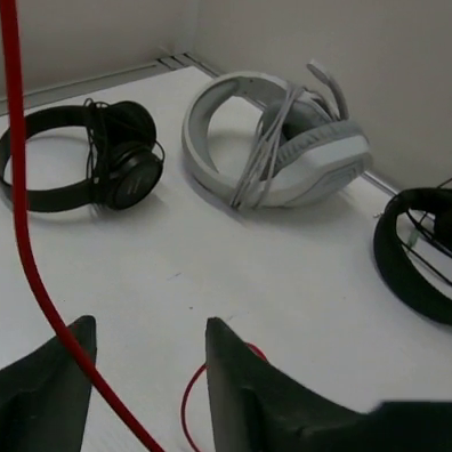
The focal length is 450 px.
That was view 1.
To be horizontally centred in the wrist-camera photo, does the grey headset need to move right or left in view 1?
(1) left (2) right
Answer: (1)
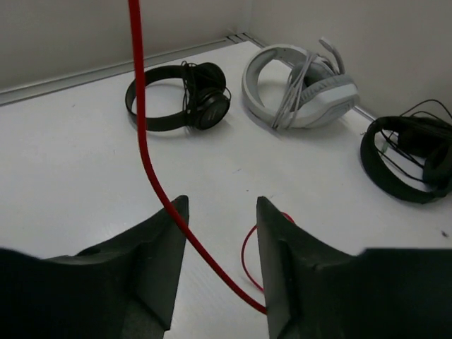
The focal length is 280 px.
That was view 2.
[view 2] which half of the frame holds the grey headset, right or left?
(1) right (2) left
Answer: (1)
